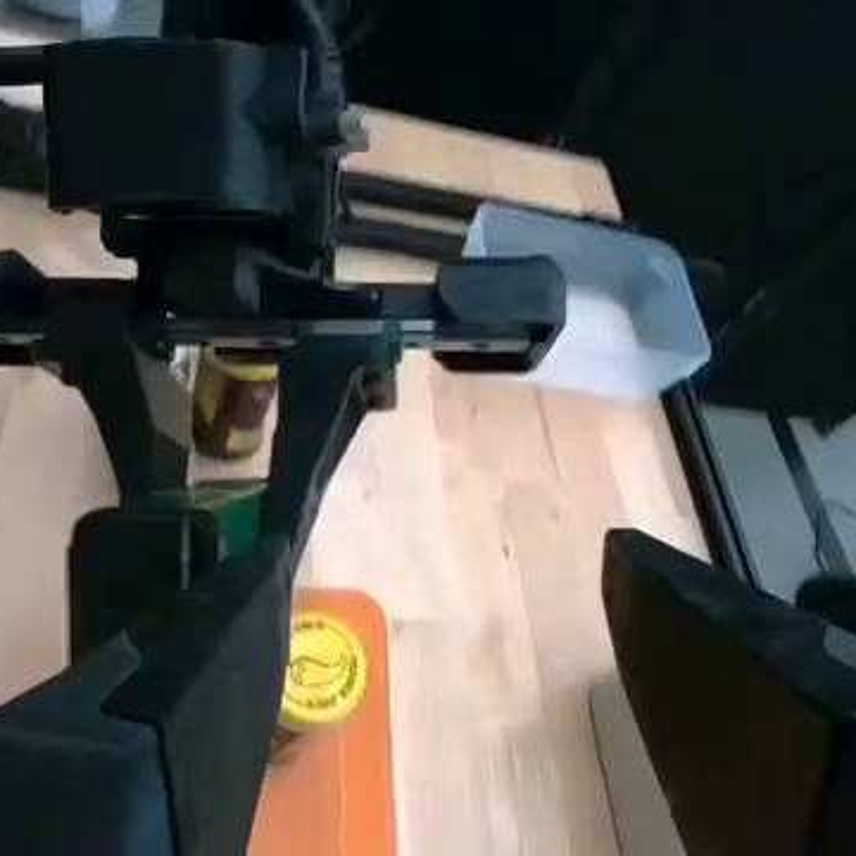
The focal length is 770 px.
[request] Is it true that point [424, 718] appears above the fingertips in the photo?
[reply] No.
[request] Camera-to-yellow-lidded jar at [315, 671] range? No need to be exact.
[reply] 13 inches.
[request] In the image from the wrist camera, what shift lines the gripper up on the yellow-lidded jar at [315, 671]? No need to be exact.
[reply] Left: 1 inch, down: 6 inches.
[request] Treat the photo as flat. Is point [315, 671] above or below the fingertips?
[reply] In the photo, point [315, 671] is below the fingertips.
